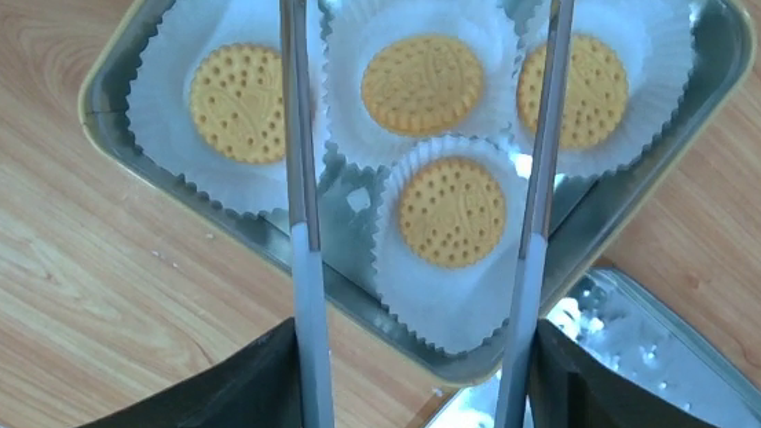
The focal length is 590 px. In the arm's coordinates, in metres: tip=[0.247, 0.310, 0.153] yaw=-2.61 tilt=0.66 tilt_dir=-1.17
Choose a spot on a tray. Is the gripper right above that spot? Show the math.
Tray: pixel (574, 237)
Going straight down, the gripper lands at: (400, 237)
Gap right in the picture ≈ 0.075 m
Gap up in the picture ≈ 0.003 m
Picture right, in the arm's axes = (cos(yaw), sin(yaw)) = (cos(-2.61), sin(-2.61)) = (-0.862, -0.507)
Picture up, in the arm's axes = (-sin(yaw), cos(yaw)) = (0.507, -0.862)
Move = gap right × picture right + gap up × picture up = 0.075 × (-0.862, -0.507) + 0.003 × (0.507, -0.862) = (-0.063, -0.041) m
Goal = tip + move = (0.247, 0.310) + (-0.063, -0.041) = (0.184, 0.269) m
Distance to move = √((-0.063)² + (-0.041)²) = 0.075 m
Lined up (within 0.02 m)? 0.075 ≥ 0.02, so no
